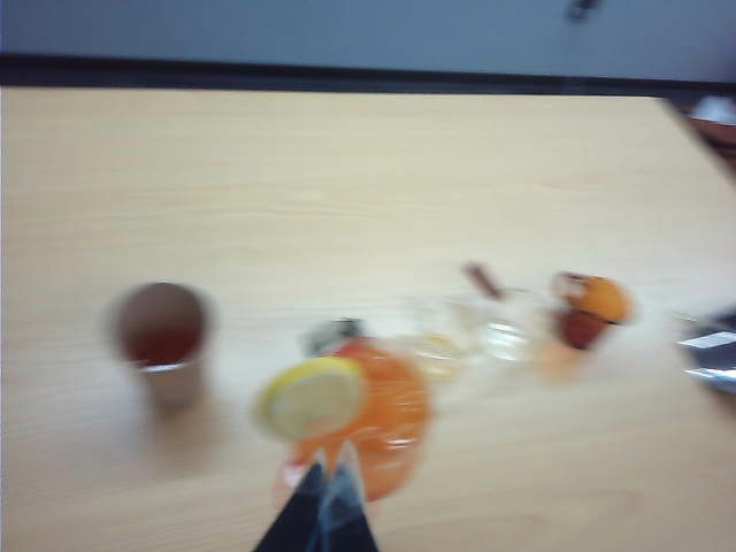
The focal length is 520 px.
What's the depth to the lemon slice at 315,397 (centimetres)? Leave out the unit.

24.4

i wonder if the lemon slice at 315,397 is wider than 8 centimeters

no

